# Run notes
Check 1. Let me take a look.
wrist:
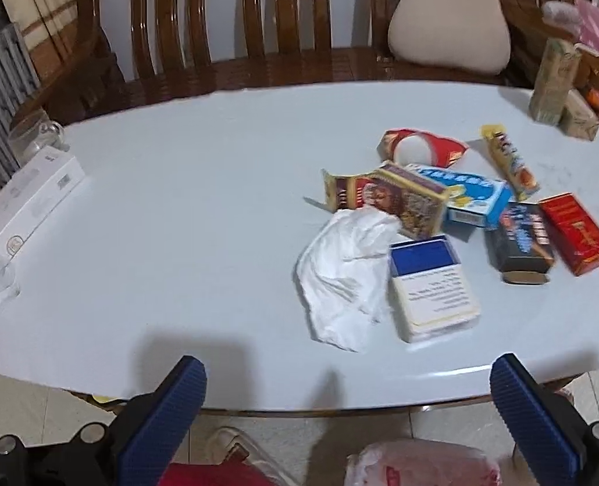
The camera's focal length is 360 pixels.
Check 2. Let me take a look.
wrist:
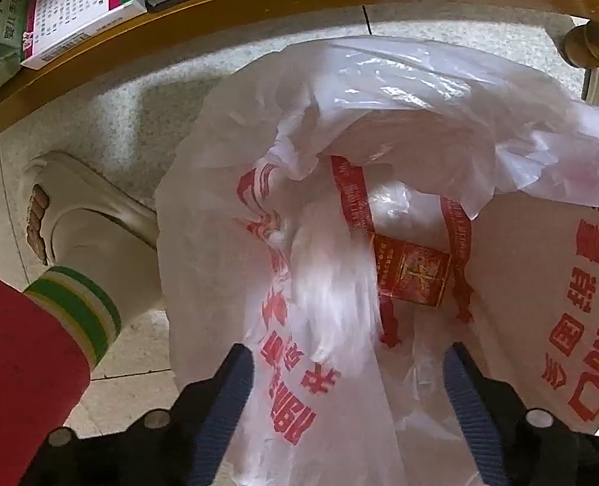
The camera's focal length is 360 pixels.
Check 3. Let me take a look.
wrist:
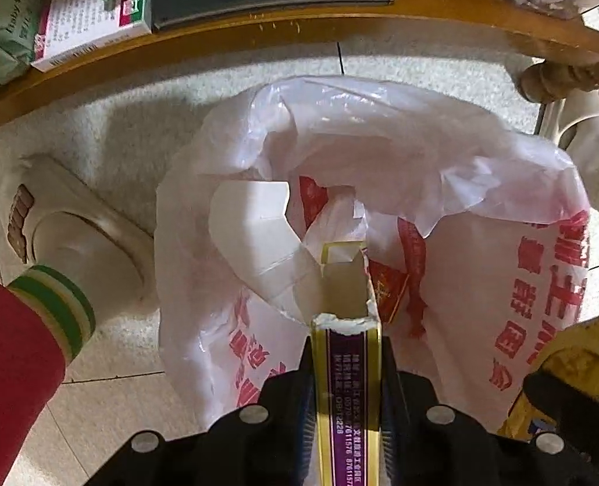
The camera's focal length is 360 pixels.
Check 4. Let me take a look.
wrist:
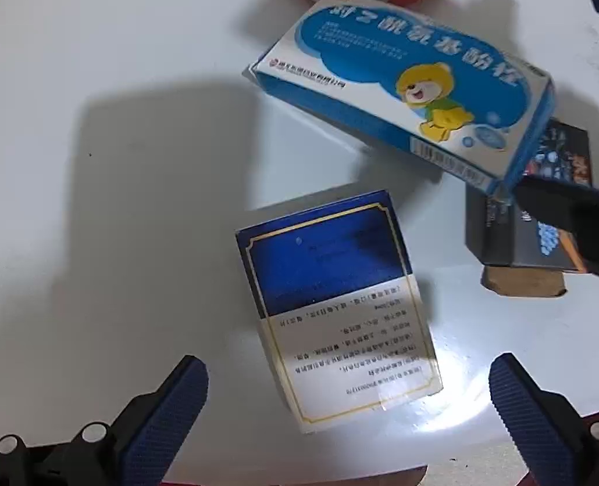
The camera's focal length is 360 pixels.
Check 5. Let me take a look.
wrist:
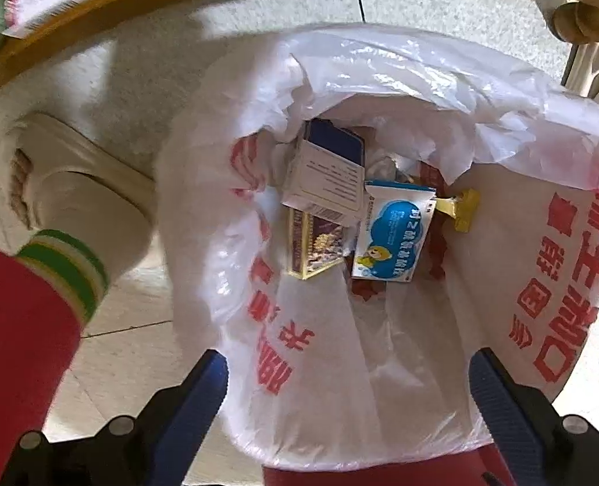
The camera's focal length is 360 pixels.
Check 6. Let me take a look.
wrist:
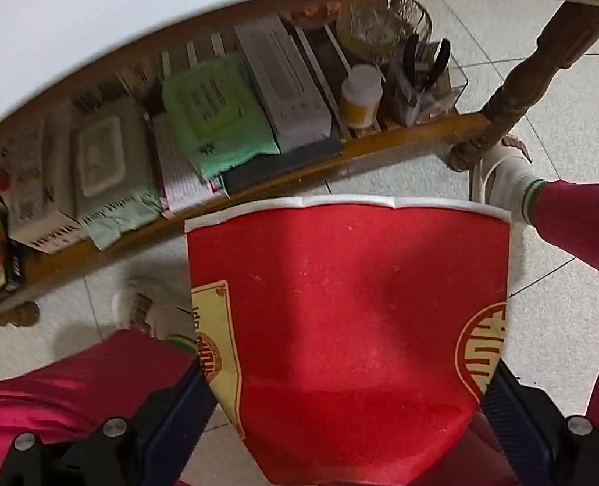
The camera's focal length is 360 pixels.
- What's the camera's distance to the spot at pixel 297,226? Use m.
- 0.100 metres.
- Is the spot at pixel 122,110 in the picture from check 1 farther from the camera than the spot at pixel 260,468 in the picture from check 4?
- Yep.
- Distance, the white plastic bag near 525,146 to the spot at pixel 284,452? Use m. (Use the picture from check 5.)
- 0.234 metres.
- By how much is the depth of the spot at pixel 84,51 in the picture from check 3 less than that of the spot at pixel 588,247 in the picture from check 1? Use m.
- 0.089 metres.
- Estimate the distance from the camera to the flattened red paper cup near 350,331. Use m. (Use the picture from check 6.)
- 0.091 metres.
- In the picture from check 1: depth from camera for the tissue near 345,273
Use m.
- 0.280 metres.
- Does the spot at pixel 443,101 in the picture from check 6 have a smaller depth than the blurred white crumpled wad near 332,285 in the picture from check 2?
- Nope.
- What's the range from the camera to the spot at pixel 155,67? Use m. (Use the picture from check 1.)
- 1.282 metres.
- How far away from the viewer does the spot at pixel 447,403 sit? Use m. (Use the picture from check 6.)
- 0.079 metres.
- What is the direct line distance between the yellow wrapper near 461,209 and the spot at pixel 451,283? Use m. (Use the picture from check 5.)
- 0.071 metres.
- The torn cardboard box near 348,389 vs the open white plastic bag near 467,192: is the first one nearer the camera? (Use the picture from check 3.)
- Yep.
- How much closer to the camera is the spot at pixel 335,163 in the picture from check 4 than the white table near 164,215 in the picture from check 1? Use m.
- 0.231 metres.
